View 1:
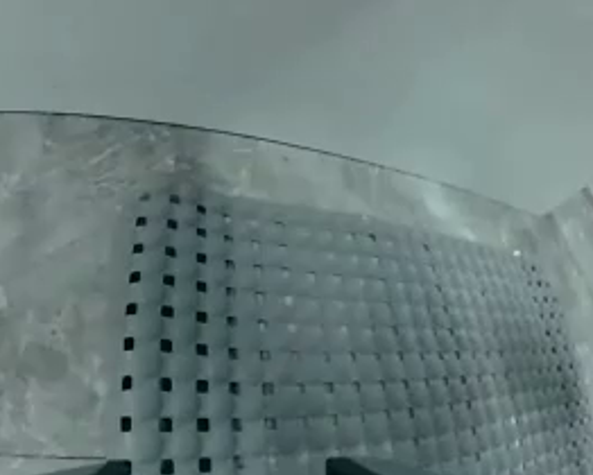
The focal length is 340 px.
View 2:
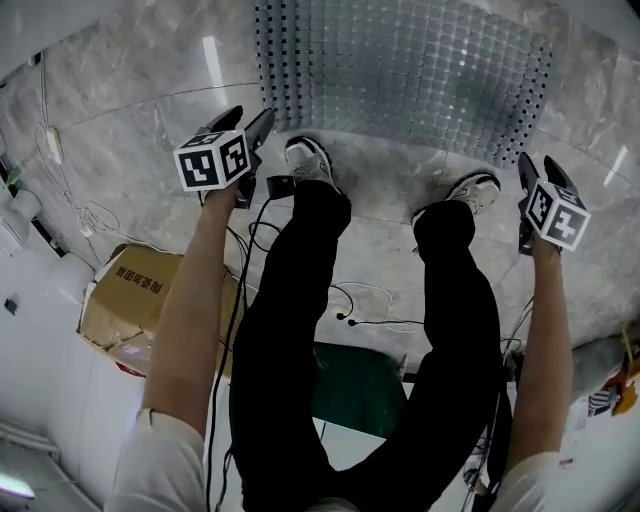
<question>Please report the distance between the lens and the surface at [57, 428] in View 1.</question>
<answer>~188mm</answer>
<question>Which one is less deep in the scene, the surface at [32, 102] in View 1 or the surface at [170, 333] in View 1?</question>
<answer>The surface at [170, 333] in View 1</answer>
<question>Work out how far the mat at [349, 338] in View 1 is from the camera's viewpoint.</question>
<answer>~311mm</answer>
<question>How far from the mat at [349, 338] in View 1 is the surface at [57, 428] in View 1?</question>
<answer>~263mm</answer>
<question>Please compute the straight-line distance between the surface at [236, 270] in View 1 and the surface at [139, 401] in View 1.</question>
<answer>~141mm</answer>
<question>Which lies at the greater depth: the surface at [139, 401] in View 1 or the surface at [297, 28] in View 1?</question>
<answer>The surface at [297, 28] in View 1</answer>
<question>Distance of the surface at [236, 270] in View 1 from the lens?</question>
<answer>~302mm</answer>
